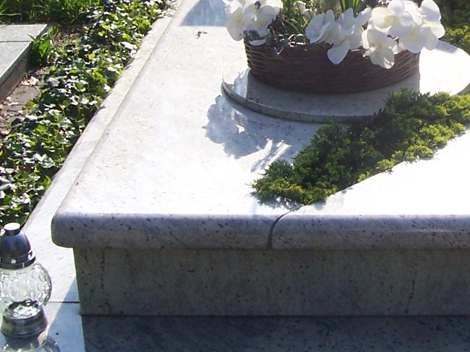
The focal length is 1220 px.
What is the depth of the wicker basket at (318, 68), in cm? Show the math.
Edges: (247, 65), (418, 68)
Real span: about 37.5 cm
Apparent span = sqrt((418 - 247)^2 + (68 - 65)^2) = 171 px
Distance = focal length * real span / apparent span = 1220 * 37.5 / 171 = 267.5 cm
